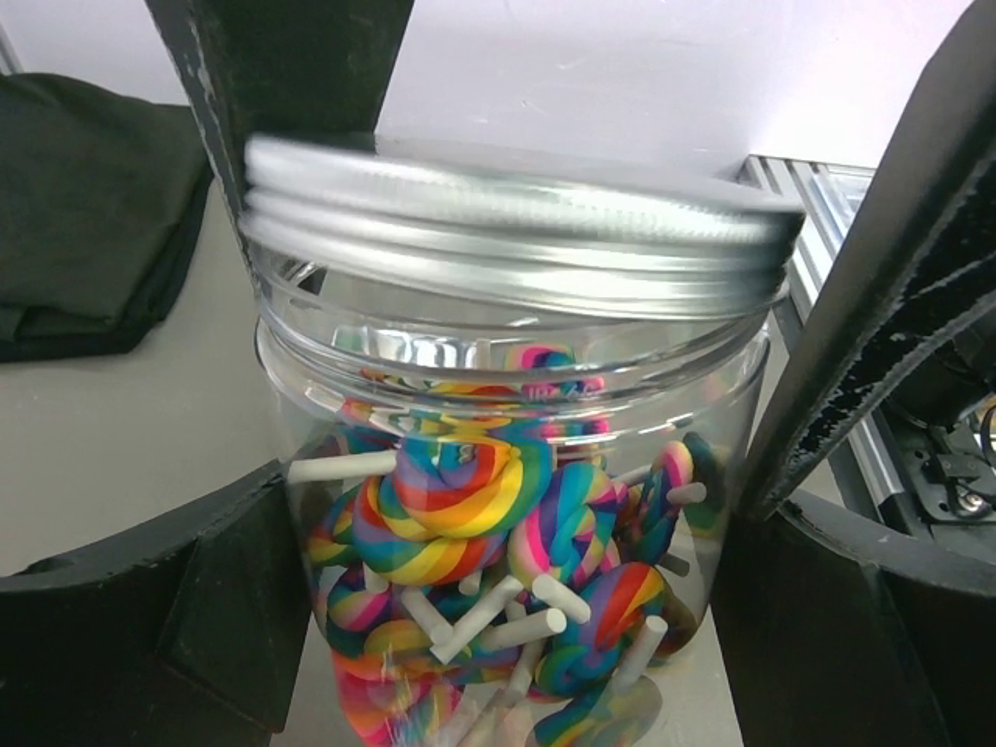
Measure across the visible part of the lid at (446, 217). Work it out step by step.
Actual size ≈ 6.8 cm
Edge pixels: (250, 191), (785, 264)
Size in pixels = sqrt((785 - 250)^2 + (264 - 191)^2) = 540 px
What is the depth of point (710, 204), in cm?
6.4
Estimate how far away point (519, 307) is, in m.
0.066
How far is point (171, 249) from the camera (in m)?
0.418
